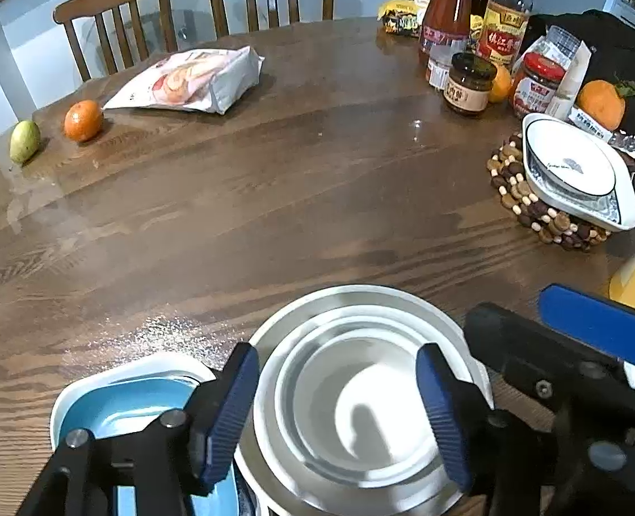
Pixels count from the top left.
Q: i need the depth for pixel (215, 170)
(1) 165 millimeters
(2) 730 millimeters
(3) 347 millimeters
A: 3
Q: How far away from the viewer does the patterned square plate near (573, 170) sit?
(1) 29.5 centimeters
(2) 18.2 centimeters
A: 1
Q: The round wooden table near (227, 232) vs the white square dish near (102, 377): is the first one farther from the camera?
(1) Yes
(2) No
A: 1
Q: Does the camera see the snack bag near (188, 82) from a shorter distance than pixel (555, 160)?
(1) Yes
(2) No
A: 2
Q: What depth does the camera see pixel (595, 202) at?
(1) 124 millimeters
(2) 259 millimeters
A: 2
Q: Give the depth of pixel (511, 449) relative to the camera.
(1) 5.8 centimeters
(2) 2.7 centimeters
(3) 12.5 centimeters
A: 1
